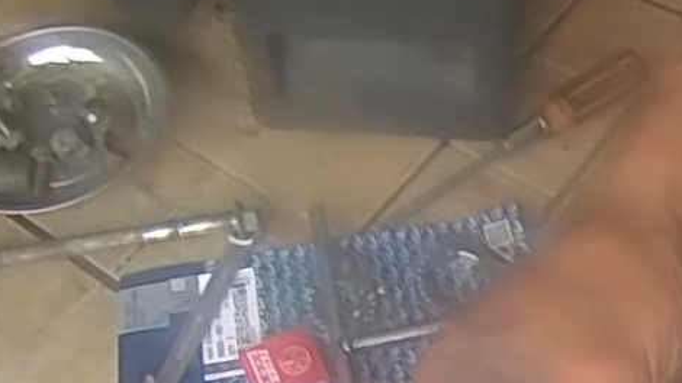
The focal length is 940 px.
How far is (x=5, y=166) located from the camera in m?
0.584

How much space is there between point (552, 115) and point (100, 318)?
0.302 m

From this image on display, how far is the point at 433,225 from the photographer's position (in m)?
0.564

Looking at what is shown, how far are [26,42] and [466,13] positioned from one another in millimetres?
294

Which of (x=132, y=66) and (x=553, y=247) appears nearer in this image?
(x=553, y=247)

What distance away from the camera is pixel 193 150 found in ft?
2.014

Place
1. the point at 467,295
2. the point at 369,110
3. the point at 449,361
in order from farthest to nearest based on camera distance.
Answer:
the point at 369,110, the point at 467,295, the point at 449,361

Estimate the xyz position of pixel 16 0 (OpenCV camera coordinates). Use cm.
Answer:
(-24.5, -14.4, 73.6)

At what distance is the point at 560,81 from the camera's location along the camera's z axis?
2.031 feet

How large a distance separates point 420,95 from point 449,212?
78 millimetres

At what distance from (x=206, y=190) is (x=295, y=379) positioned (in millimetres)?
159

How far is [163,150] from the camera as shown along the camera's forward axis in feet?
1.995

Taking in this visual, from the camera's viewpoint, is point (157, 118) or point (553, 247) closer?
point (553, 247)

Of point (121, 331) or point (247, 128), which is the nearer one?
point (121, 331)

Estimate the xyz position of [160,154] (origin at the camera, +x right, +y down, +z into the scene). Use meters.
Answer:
(-0.114, -0.023, 0.606)

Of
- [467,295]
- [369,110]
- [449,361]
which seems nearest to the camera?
[449,361]

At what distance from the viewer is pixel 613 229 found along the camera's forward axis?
26.8 cm

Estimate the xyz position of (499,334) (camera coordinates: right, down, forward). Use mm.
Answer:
(45, 40, 261)

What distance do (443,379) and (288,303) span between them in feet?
0.915

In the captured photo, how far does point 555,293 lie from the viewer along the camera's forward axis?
25.6 cm

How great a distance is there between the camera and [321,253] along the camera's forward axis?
1.822 feet

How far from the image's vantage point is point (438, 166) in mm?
598

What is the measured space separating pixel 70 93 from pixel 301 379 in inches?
9.97
